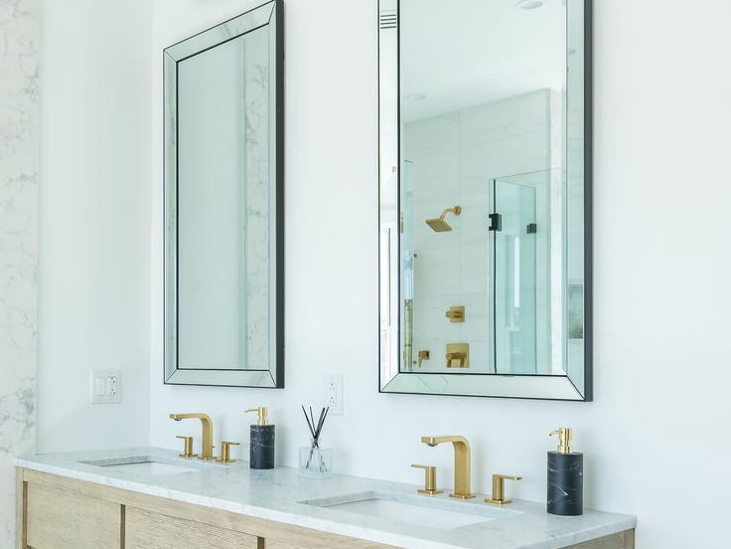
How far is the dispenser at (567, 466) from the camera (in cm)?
185.9
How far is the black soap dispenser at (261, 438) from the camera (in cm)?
261.4
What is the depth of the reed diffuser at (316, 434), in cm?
244.6
